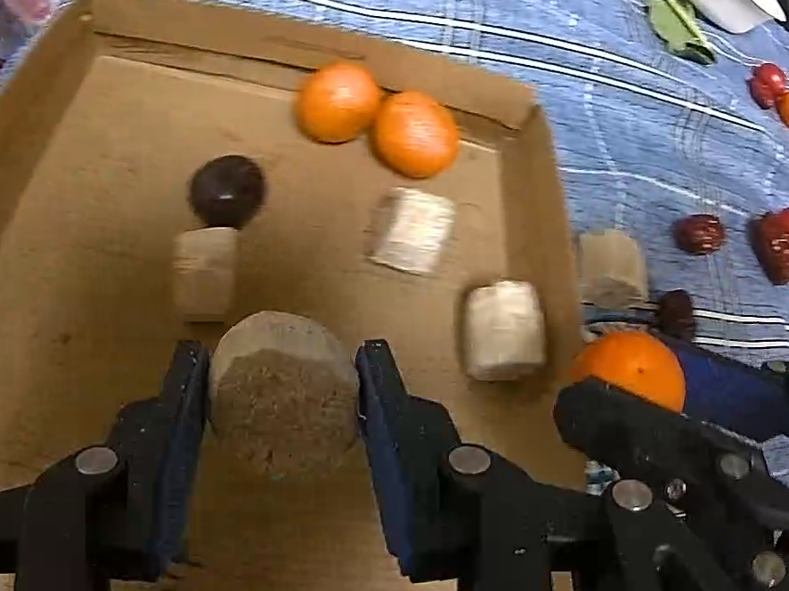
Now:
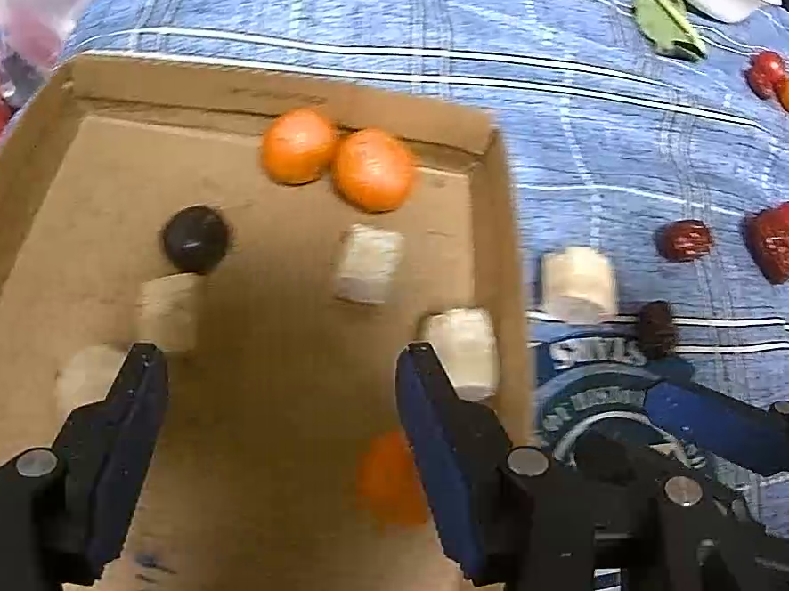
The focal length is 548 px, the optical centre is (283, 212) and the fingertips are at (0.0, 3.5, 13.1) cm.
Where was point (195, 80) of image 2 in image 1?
[227, 23]
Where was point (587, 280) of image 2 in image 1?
[623, 263]
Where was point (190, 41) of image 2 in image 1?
out of view
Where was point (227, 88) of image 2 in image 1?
[261, 35]
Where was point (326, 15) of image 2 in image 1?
out of view
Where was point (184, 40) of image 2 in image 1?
out of view
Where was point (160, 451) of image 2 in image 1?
[206, 439]
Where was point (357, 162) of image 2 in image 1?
[400, 123]
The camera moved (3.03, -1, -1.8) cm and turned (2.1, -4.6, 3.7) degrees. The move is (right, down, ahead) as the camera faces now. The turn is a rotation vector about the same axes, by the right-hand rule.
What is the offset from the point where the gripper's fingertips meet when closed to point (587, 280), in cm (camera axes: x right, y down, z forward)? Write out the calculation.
Same point in image 1: (623, 263)
Lens distortion: too large to triangulate
Depth by eye ≈ 19.4 cm
Right of the camera ≈ 12.1 cm
Down from the camera ≈ 2.7 cm
Offset = (right, down, depth) - fingertips = (12.1, 2.7, 19.4) - (0.0, 3.5, 13.1) = (12.1, -0.8, 6.3) cm
Between the fingers? no
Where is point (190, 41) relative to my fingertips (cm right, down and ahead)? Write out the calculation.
Same point in image 1: out of view, so can't triangulate
Depth by eye ≈ 28.3 cm
Right of the camera ≈ -5.0 cm
Down from the camera ≈ -9.3 cm
Offset = (right, down, depth) - fingertips = (-5.0, -9.3, 28.3) - (0.0, 3.5, 13.1) = (-5.0, -12.8, 15.2) cm
Between the fingers? no
